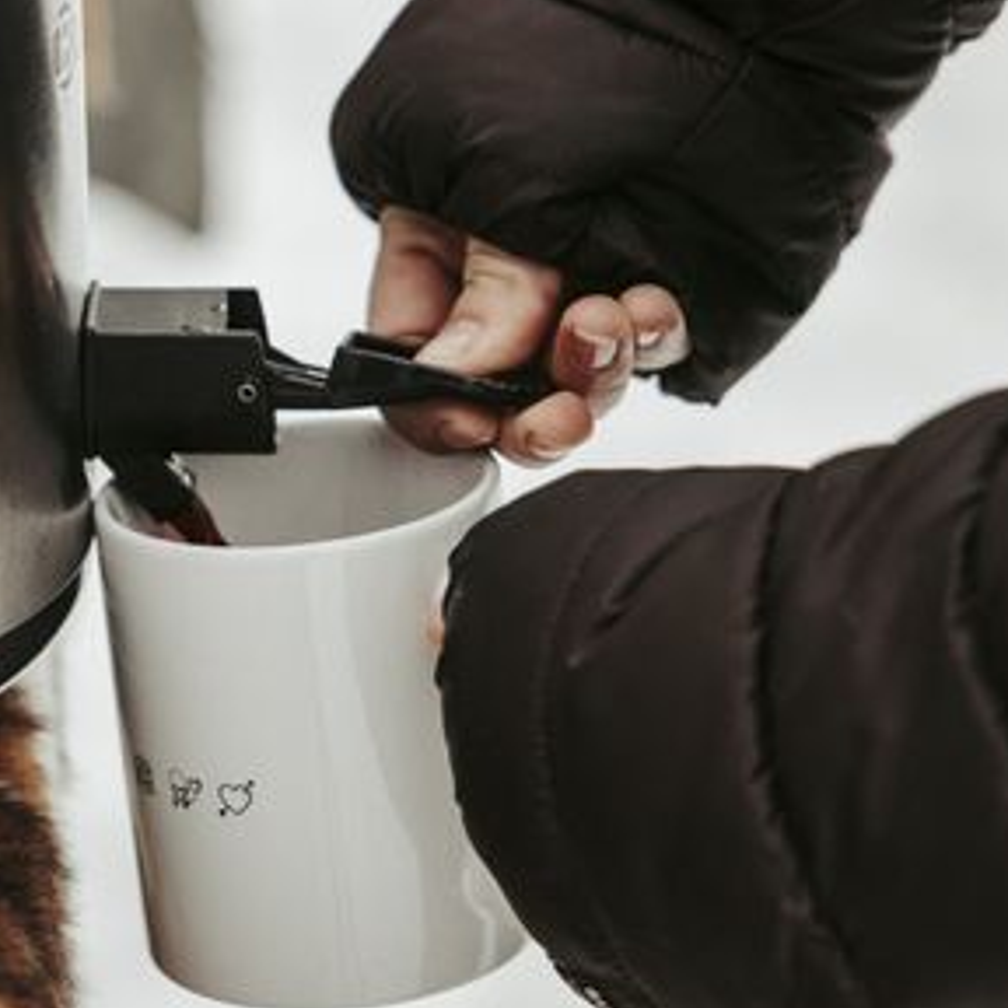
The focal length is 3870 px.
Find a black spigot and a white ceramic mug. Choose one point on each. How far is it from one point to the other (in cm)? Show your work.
Black spigot: at (229, 386), depth ≈ 75.7 cm
White ceramic mug: at (299, 726), depth ≈ 74.7 cm
Difference in the image plane ≈ 6.7 cm
Depth difference = 75.7 - 74.7 = 1.0 cm
Total distance = √(difference in the image plane² + depth difference²) = √(6.7² + 1.0²) = 6.8 cm
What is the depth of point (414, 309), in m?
0.874
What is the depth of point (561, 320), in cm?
83.6
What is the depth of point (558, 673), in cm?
68.0
